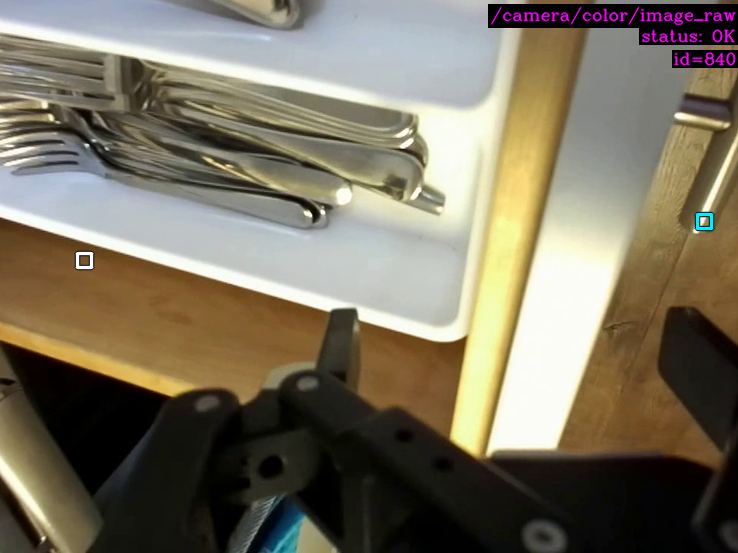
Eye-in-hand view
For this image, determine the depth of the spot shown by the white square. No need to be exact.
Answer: 31cm, roughly.
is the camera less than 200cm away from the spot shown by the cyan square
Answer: yes
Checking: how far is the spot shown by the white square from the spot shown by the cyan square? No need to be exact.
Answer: I'd say 96cm.
